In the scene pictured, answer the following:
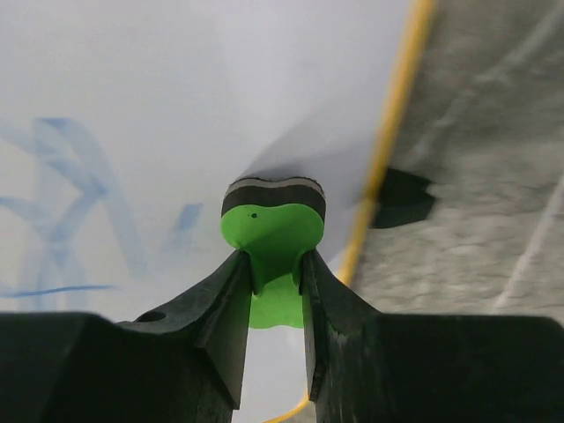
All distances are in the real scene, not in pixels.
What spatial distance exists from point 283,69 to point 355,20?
0.081 ft

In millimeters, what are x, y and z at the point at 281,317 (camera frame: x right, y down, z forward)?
(-3, 46, 148)

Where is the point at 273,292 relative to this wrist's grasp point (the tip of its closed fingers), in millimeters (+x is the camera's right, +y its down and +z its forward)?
(-1, 15, -7)

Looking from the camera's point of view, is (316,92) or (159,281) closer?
(316,92)

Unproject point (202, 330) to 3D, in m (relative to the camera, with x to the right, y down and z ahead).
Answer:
(-0.017, 0.024, 0.068)

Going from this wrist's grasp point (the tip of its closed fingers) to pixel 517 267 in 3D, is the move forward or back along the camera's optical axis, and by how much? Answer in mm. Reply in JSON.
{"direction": "forward", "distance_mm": 26}

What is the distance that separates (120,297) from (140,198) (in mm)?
62

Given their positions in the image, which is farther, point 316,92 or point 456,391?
point 316,92

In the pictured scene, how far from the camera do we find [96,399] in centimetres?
3.6

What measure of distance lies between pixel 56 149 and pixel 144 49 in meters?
0.050

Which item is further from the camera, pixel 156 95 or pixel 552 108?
pixel 552 108

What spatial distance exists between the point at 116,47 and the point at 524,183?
165 millimetres

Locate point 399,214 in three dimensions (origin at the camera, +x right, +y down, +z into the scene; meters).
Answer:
(0.053, 0.002, 0.167)

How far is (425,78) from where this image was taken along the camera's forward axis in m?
0.141

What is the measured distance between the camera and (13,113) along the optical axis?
11.2 centimetres

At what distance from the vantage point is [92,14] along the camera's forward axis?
0.095 m

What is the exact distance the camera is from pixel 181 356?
2.03 inches

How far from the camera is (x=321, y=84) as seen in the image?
109mm

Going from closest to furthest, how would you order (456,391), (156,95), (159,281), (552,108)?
(456,391) < (156,95) < (552,108) < (159,281)

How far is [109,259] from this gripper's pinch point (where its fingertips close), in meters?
0.074

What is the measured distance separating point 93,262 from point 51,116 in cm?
6.9

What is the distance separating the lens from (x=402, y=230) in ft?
0.625

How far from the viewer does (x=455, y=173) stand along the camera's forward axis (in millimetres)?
160

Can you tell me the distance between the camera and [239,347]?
4.19 inches

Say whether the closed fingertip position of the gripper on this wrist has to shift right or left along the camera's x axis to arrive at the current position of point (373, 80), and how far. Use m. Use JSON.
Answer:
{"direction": "right", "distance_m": 0.032}

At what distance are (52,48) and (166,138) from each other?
0.040 metres

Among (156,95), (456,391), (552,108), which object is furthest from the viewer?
(552,108)
